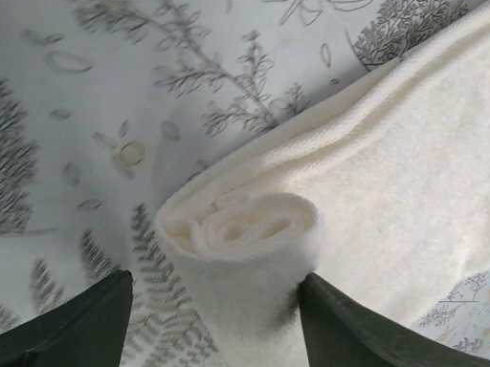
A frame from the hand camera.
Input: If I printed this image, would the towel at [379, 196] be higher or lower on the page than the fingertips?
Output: Higher
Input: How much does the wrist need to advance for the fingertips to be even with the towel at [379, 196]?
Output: Approximately 1.9 inches
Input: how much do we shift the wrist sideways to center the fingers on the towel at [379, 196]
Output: Right by 2.9 inches
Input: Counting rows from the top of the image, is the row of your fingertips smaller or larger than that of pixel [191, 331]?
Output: Smaller
